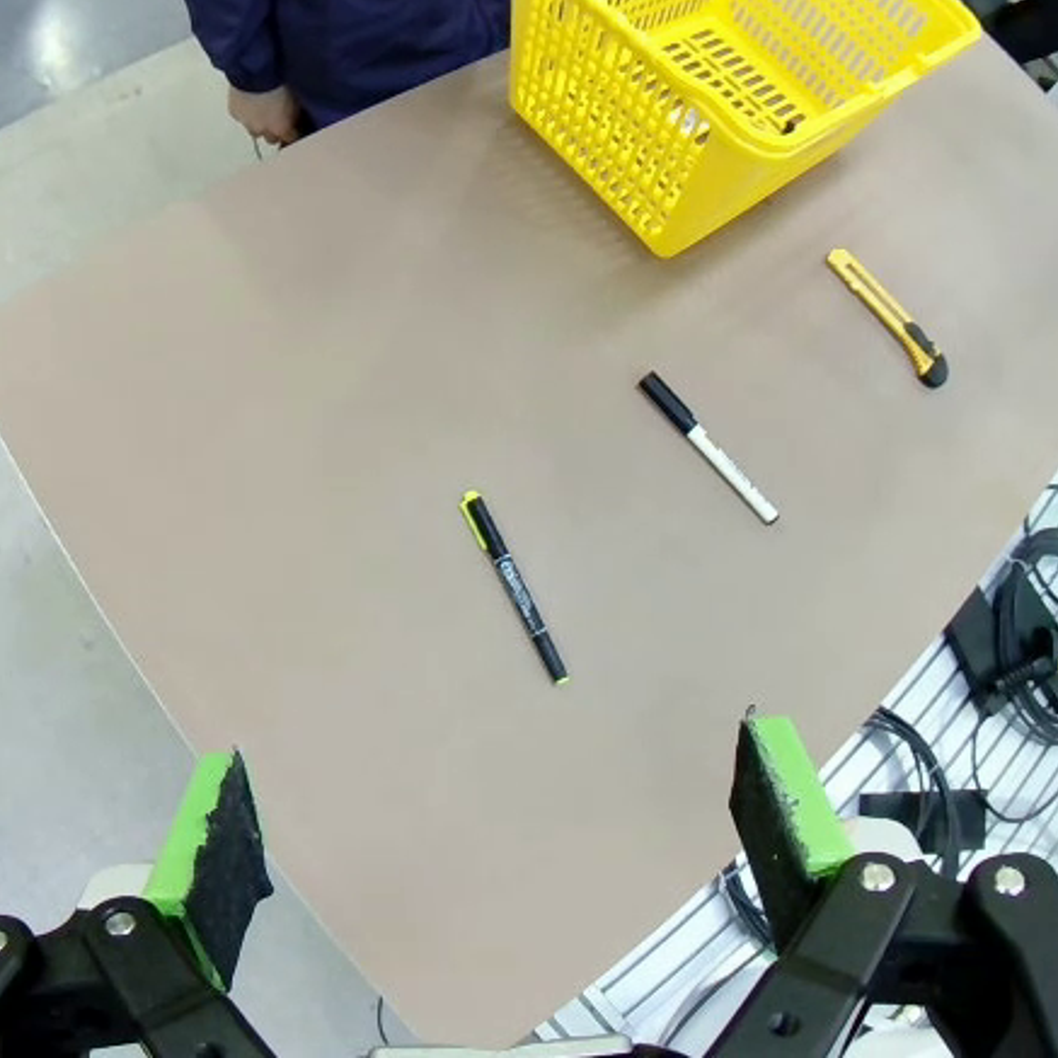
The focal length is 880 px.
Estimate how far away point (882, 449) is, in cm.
62.4
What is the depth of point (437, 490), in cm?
56.3
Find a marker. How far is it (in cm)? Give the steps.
Pixel: (705, 446)
Endpoints: (644, 377), (776, 522)
Size in the image = √((776 − 644)² + (522 − 377)²) = 196 px
Actual size ≈ 13.9 cm
Distance = focal length × actual size / size in the image = 880 × 13.9 / 196 = 62.4 cm
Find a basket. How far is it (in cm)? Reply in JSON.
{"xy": [729, 47], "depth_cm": 74.1}
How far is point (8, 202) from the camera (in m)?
1.587
